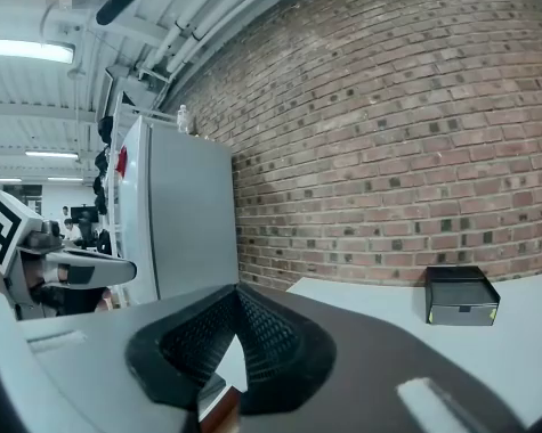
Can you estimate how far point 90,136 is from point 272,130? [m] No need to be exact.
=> 3.97
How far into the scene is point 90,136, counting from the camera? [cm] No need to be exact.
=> 210
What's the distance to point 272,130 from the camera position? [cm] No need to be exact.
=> 88
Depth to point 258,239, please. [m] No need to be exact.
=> 0.99
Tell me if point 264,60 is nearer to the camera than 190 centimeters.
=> Yep
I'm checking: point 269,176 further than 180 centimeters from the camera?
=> Nope
